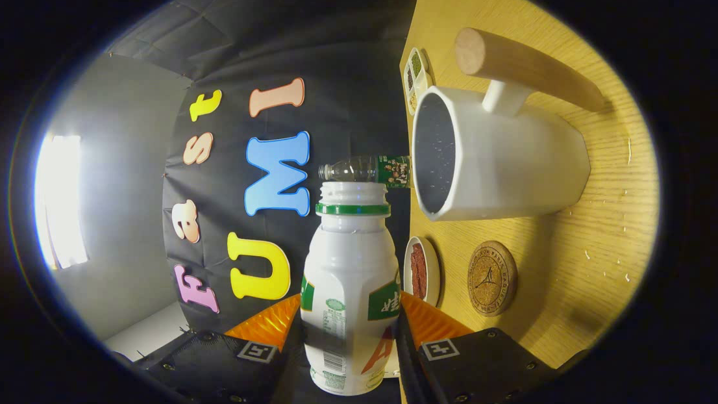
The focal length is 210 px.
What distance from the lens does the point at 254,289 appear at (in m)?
0.750

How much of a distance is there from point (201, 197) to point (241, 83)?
2.294ft

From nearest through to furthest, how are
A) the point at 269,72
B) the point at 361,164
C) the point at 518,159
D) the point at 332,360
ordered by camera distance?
the point at 518,159
the point at 332,360
the point at 361,164
the point at 269,72

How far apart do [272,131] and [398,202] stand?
61.6cm

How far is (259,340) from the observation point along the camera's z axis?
0.070 meters

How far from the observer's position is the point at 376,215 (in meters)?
0.104

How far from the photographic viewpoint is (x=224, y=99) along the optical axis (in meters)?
0.827

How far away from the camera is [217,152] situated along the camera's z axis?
0.827 meters

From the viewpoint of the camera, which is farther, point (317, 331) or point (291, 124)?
point (291, 124)

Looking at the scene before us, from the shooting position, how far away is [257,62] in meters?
0.787

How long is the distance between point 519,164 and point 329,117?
842mm

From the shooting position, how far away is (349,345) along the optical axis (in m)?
0.089

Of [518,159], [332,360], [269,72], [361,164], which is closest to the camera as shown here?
[518,159]

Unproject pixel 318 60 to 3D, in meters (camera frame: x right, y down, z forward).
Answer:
(-0.187, -0.782, 0.787)

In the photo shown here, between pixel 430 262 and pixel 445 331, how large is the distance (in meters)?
0.241

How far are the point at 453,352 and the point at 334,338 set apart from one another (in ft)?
0.208

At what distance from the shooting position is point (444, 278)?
29.0 cm

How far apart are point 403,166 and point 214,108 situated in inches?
43.17

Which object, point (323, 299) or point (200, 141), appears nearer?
point (323, 299)

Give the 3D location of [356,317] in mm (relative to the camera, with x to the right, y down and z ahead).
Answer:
(-1, 66, 92)

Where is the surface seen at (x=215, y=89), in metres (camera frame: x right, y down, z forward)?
(-0.801, -0.741, 0.825)

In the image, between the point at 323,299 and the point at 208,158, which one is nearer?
the point at 323,299

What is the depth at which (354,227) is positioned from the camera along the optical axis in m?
0.101
